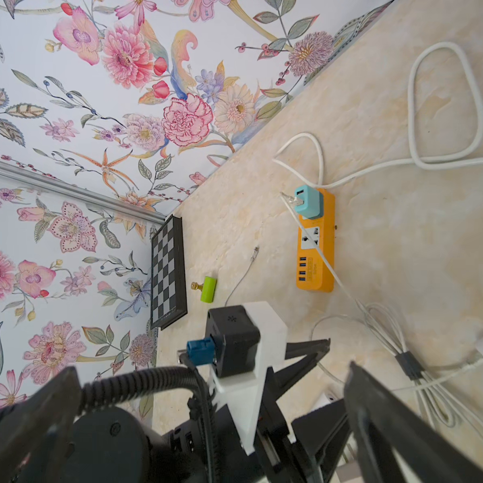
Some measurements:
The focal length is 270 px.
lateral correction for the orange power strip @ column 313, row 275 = right
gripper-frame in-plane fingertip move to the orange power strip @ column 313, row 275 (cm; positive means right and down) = [15.6, 15.7]
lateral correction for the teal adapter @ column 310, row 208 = right
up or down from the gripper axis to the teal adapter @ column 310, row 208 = down
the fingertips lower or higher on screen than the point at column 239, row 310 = lower
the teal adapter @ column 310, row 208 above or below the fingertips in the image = above
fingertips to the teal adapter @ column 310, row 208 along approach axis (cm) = 32.8
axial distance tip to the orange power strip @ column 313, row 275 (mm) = 287
